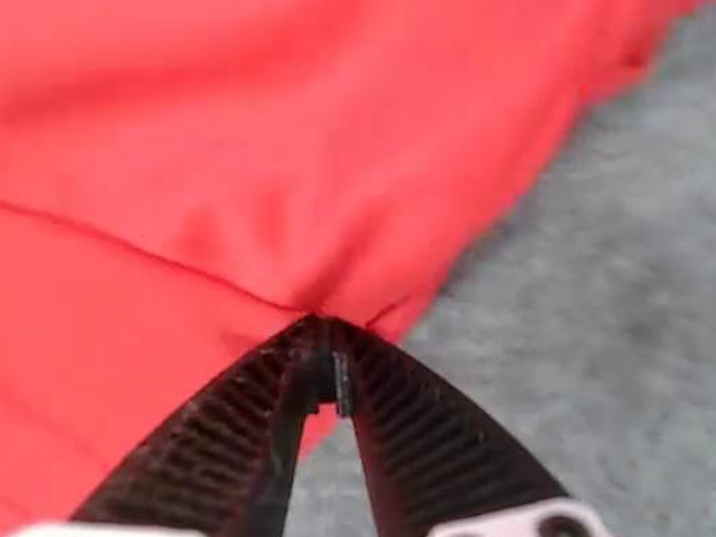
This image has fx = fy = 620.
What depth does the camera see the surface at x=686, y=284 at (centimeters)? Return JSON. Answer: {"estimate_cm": 12.2}
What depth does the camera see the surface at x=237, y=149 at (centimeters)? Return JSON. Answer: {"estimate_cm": 11.0}
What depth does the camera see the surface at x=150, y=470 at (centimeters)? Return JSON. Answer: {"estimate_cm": 9.1}
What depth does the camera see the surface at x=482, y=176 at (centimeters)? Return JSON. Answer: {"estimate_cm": 10.9}
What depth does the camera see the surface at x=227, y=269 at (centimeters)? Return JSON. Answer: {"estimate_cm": 11.8}
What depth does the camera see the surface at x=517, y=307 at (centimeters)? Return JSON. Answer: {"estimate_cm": 12.4}
